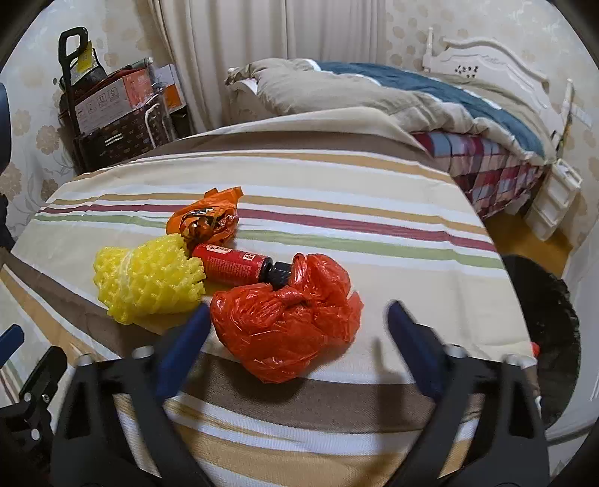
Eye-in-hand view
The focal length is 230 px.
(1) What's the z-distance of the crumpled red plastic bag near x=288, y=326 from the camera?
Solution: Roughly 93 mm
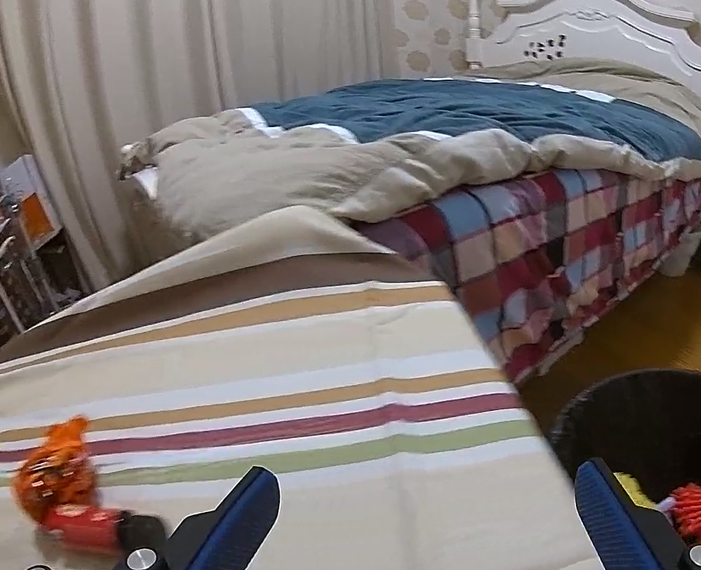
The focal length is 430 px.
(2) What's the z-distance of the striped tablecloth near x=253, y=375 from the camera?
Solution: Roughly 254 mm
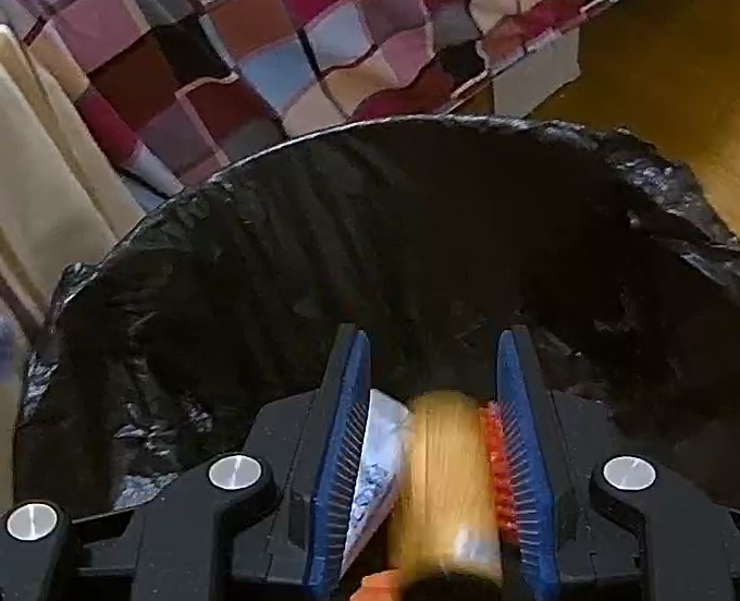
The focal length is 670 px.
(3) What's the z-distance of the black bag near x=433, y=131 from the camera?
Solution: Roughly 281 mm
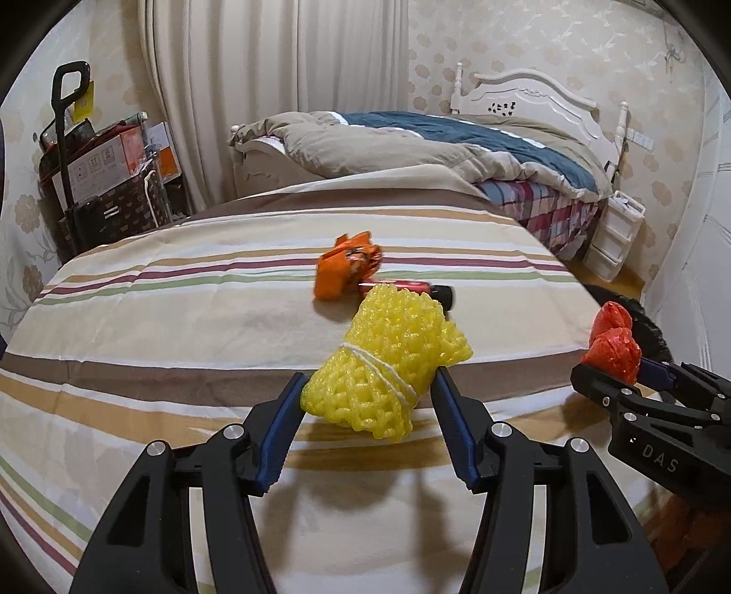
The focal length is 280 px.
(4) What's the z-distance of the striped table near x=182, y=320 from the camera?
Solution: Roughly 198 mm
